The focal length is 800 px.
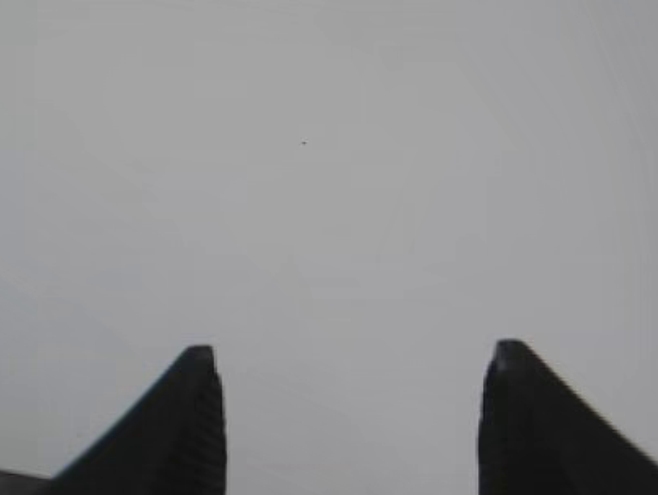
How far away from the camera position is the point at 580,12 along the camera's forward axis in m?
0.44

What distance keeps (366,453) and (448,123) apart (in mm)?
173

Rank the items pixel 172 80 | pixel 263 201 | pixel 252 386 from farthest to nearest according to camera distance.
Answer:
pixel 172 80, pixel 263 201, pixel 252 386

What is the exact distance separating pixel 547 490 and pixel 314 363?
0.875 ft

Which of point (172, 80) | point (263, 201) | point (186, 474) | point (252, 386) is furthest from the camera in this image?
point (172, 80)

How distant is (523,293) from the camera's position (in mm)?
357

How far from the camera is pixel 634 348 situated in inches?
13.36

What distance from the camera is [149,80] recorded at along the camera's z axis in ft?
1.47

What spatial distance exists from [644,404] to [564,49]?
0.641ft

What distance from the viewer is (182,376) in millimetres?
106

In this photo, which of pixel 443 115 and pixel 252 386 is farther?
pixel 443 115

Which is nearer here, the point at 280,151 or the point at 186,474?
the point at 186,474

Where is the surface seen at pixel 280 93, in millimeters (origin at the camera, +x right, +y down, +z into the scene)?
(-27, -84, 432)

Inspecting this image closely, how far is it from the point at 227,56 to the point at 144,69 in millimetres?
47

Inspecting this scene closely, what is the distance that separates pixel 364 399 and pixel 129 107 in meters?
0.21

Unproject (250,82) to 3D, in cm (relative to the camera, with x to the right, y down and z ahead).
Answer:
(-4.3, -9.1, 43.8)

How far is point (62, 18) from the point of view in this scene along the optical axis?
18.88 inches

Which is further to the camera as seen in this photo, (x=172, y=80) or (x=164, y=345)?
(x=172, y=80)

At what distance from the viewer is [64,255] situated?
15.60 inches

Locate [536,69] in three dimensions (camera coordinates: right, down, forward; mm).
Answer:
(111, -95, 420)

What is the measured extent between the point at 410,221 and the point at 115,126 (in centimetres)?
17.1

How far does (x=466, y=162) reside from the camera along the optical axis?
39.6cm

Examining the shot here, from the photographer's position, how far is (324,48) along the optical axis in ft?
1.46
